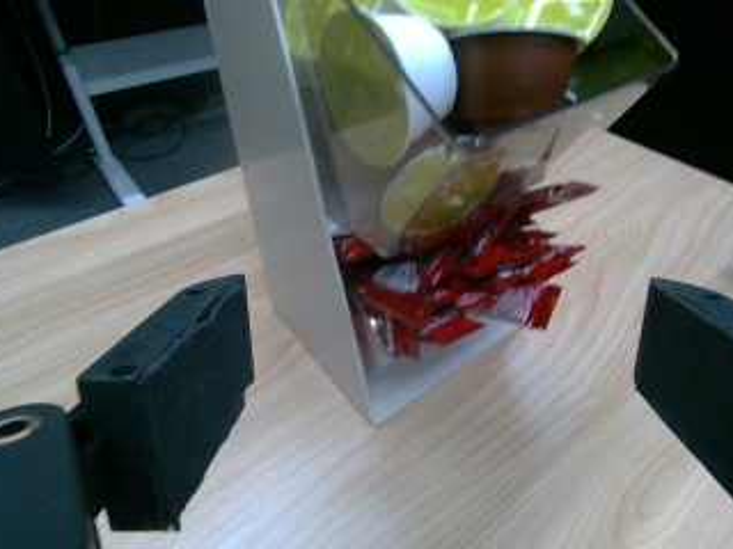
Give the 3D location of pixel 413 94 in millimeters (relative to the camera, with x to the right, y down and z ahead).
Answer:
(14, -53, 146)

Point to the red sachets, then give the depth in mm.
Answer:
[461, 293], 249 mm

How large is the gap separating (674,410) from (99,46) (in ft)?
5.838

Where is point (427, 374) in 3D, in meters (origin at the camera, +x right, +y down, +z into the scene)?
(0.040, 0.065, 0.324)

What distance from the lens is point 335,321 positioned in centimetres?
27.4

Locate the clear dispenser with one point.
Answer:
(289, 229)

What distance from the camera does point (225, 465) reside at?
0.284m

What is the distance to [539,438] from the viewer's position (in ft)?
0.952

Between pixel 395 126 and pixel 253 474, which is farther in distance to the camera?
pixel 253 474

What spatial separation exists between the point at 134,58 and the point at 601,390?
1685mm

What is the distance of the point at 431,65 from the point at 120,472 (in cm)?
14.5

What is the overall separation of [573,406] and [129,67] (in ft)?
5.514

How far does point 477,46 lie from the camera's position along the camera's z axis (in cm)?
16.2

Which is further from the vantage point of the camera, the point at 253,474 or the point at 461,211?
the point at 253,474

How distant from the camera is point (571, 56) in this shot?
164 mm

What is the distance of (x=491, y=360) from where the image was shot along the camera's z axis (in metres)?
0.333

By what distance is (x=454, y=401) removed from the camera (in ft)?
1.018

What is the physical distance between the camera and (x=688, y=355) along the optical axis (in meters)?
0.079

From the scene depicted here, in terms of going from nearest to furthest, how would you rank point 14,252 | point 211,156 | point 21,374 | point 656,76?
1. point 656,76
2. point 21,374
3. point 14,252
4. point 211,156
